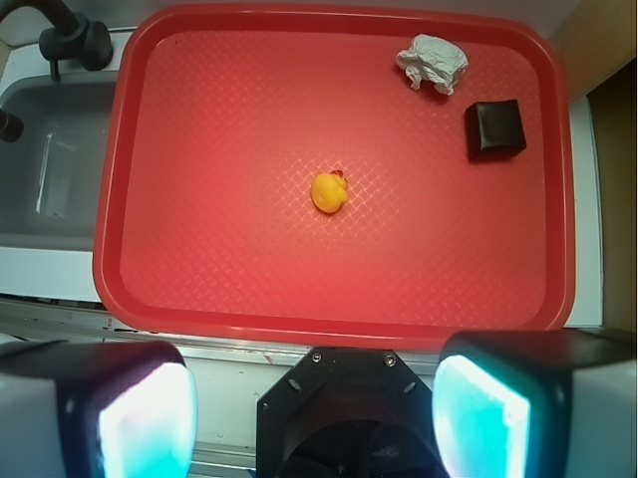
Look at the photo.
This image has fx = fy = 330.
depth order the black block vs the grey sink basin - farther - the grey sink basin
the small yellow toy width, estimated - 35 mm
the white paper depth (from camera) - 306 mm
